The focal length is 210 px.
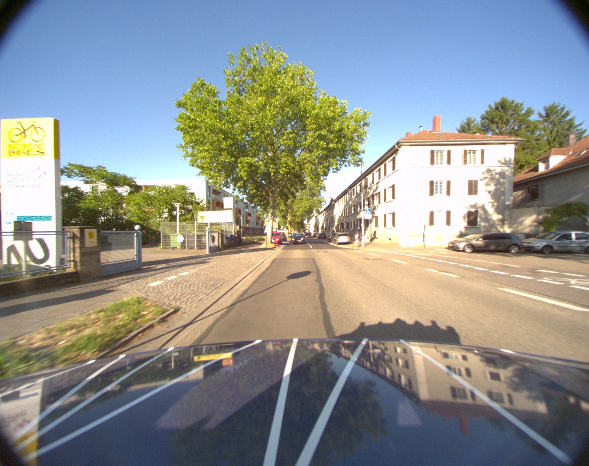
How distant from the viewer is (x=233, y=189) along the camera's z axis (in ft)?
60.8

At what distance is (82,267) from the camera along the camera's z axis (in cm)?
599

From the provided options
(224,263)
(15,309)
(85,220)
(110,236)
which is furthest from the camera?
(85,220)

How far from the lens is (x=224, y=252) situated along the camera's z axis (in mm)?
15239

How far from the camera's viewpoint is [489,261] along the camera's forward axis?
35.4 ft

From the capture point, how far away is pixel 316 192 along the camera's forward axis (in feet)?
152

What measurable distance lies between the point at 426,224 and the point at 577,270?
37.1 ft

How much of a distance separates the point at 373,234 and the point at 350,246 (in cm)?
575

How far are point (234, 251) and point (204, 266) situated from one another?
279 inches

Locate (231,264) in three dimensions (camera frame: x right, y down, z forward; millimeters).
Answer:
(-3208, 1476, 10357)

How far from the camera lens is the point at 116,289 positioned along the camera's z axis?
5.78 meters

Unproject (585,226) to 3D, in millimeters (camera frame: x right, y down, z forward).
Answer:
(23432, -733, 16730)

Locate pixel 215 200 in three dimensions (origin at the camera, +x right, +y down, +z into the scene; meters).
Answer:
(-18.38, -7.90, 47.52)

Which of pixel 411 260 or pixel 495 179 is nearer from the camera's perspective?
pixel 411 260

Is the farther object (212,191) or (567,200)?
(212,191)

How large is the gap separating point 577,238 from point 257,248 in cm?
2321

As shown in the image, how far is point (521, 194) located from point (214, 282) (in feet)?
112

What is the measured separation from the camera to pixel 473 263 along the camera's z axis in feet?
34.3

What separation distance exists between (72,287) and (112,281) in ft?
3.47

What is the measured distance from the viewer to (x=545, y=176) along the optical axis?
2064 centimetres

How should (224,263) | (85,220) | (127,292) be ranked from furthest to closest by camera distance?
(85,220), (224,263), (127,292)

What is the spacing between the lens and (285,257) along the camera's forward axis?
13.2 metres

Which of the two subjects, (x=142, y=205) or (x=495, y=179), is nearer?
(x=495, y=179)
